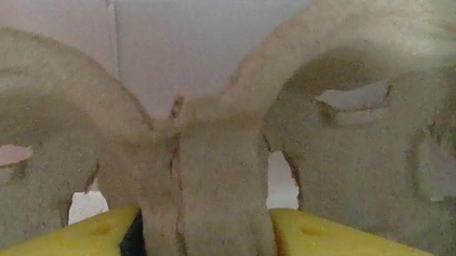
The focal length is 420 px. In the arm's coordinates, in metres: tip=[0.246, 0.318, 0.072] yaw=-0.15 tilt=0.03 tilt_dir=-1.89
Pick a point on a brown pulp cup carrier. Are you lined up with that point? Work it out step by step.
Brown pulp cup carrier: at (205, 159)
Going straight down, the gripper lands at: (201, 81)
Error right in the image ≈ 0.001 m
Error up in the image ≈ 0.027 m, after correcting for the viewing angle (in raw pixels, the point is below the landing spot)
Image right, in the arm's axes = (cos(yaw), sin(yaw)) = (cos(-0.15), sin(-0.15)) = (0.989, -0.149)
Image up, in the arm's axes = (-sin(yaw), cos(yaw)) = (0.149, 0.989)
Move = error right · image right + error up · image up = 0.001 · (0.989, -0.149) + 0.027 · (0.149, 0.989) = (0.005, 0.027) m
New position = tip + move = (0.246, 0.318) + (0.005, 0.027) = (0.251, 0.345) m
Distance to move = √(0.005² + 0.027²) = 0.027 m
Lined up (within 0.02 m)? 0.027 ≥ 0.02, so no
